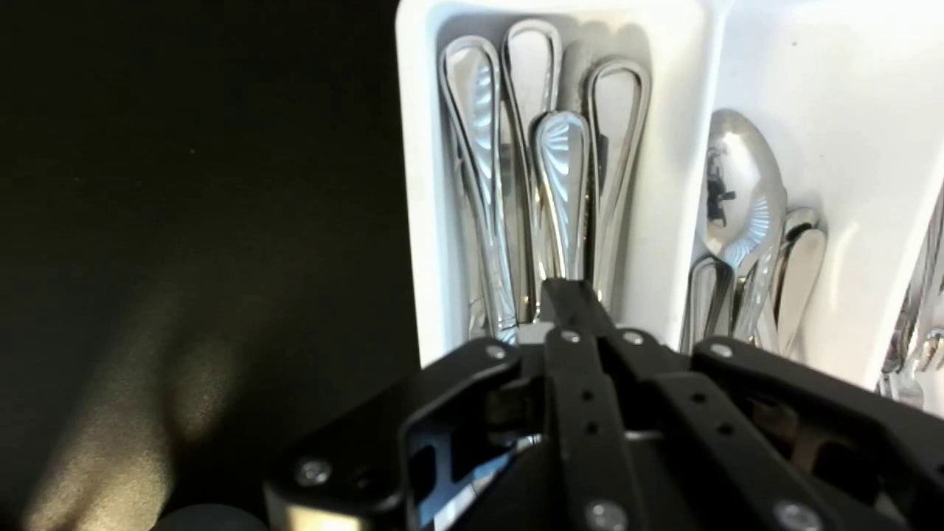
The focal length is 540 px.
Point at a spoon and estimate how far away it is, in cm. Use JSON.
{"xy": [745, 196], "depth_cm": 22.4}
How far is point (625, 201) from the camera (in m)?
0.215
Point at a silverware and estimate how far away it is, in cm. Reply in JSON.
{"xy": [562, 131], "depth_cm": 19.9}
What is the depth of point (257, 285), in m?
0.234
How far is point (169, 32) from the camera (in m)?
0.195
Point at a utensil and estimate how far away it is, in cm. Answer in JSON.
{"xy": [470, 57], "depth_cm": 18.6}
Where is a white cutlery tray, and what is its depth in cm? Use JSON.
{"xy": [824, 65], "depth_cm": 21.3}
